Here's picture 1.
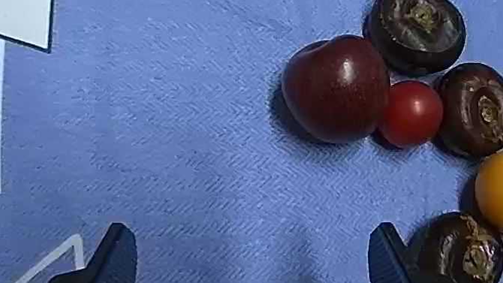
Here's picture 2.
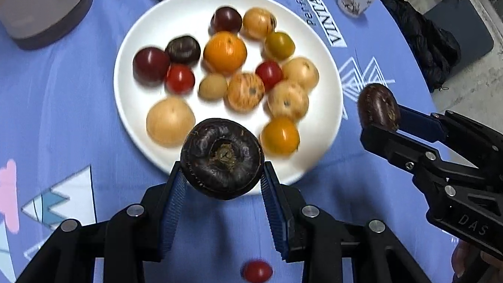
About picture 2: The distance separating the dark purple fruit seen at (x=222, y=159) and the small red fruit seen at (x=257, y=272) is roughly 14.6 centimeters.
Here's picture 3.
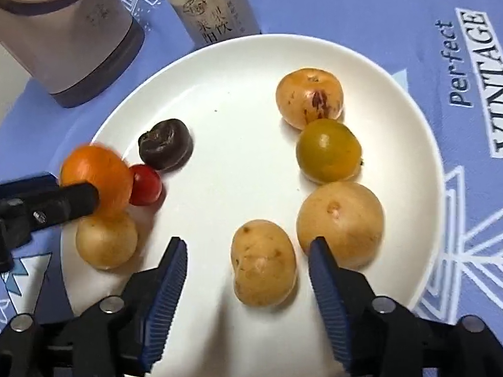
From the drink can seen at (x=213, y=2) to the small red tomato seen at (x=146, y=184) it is 15.4 centimeters.
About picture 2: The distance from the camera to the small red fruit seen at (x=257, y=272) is 17.3 centimeters.
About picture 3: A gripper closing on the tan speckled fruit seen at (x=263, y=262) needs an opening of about 3.0 centimeters.
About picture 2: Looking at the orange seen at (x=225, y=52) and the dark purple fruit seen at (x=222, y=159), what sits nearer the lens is the dark purple fruit.
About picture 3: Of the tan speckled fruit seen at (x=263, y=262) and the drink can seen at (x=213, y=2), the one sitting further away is the drink can.
